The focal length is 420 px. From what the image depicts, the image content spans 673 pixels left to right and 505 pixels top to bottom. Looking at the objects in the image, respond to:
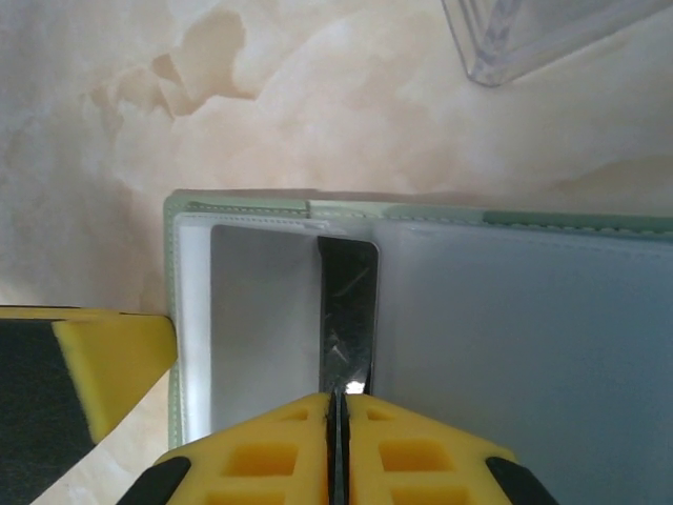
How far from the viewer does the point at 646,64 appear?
72 millimetres

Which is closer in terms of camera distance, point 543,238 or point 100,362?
point 543,238

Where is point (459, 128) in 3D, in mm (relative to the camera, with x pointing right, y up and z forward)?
(27, 28, 90)

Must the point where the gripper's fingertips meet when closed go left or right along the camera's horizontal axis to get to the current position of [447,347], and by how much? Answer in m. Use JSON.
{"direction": "right", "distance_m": 0.025}

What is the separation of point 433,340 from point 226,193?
0.074 metres

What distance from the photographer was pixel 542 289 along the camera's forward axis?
3.31 inches

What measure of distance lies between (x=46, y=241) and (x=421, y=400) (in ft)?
0.578

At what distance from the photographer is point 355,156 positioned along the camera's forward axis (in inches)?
4.05

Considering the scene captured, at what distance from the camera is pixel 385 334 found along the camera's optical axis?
10.3 centimetres

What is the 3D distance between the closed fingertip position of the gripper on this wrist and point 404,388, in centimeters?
1.9

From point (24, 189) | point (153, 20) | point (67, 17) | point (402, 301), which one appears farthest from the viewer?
point (24, 189)

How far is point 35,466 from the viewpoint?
0.104 m

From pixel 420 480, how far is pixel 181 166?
0.115m

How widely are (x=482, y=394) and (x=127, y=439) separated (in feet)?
0.489

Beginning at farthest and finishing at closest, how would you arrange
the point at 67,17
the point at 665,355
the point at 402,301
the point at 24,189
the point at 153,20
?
the point at 24,189 > the point at 67,17 > the point at 153,20 > the point at 402,301 > the point at 665,355

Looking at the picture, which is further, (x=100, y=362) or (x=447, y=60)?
(x=100, y=362)

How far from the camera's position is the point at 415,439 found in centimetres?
7.0

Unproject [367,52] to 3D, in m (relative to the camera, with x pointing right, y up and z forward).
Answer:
(0.007, 0.049, 0.098)

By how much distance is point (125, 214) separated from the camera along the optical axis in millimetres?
152

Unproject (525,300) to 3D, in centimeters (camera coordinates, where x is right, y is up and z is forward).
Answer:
(3.9, -0.9, 8.6)

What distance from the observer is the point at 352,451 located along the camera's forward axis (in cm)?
6.5

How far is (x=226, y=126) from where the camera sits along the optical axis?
0.401 feet

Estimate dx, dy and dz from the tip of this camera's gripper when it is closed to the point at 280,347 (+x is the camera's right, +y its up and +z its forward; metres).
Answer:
(-0.017, 0.009, 0.027)

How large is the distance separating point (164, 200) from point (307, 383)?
7.8 centimetres

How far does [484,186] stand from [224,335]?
8.9cm

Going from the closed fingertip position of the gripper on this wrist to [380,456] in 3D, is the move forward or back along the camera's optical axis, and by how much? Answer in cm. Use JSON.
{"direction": "back", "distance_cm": 2.8}
